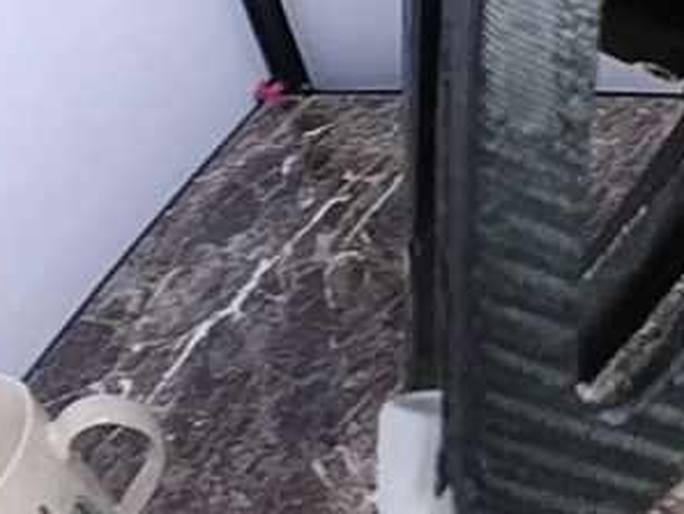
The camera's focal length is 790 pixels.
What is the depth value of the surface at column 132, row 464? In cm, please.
49.1 cm or so.
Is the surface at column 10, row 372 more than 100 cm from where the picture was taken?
No.
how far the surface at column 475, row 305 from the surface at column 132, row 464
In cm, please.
Approximately 47.3 cm.
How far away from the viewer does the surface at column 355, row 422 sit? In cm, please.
I'd estimate 45.8 cm.
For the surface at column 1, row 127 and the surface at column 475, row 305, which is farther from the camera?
The surface at column 1, row 127 is the more distant one.
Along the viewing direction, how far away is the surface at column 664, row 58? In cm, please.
It's roughly 9.9 cm from the lens.
